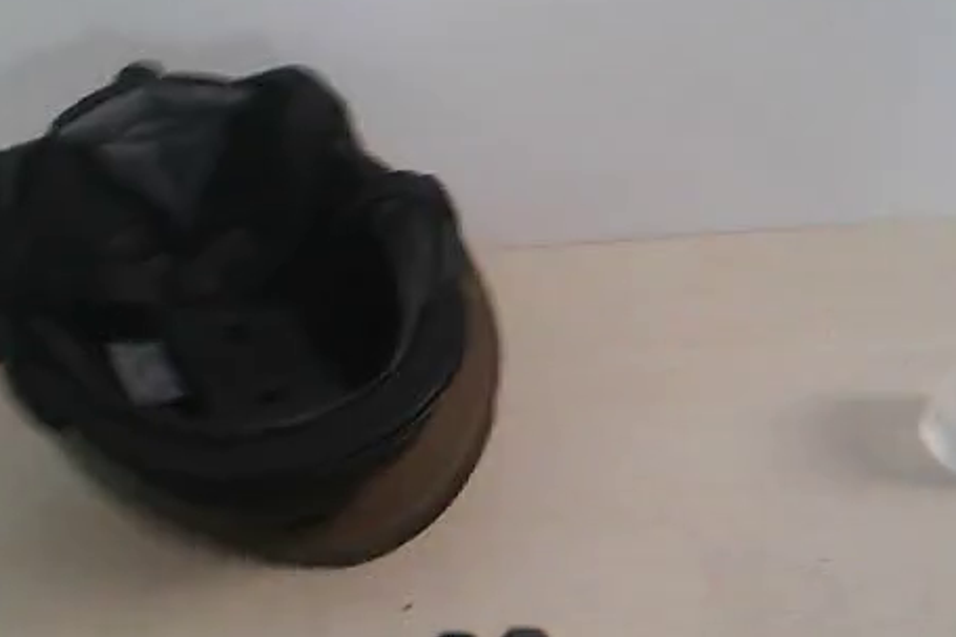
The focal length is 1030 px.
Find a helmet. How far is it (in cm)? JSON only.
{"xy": [227, 316], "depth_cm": 59.7}
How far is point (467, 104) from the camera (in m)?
0.649
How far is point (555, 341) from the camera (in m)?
0.649
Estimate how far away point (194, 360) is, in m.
0.577
